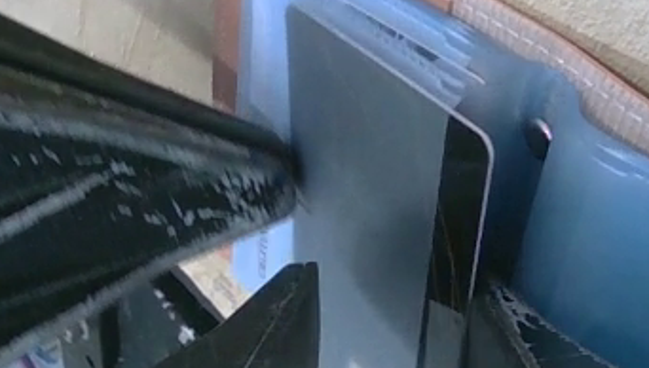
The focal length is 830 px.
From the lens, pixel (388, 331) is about 16.3 centimetres away.
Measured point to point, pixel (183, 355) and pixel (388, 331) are 7.2 centimetres apart.
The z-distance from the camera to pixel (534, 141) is 12.5 centimetres.
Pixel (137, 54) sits 22.3 centimetres from the camera.
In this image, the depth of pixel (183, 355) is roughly 9.8 centimetres.
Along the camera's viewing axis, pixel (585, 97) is 11.6 centimetres out.
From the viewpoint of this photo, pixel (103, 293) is 15.2 centimetres away.
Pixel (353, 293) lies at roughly 16.7 centimetres from the camera.
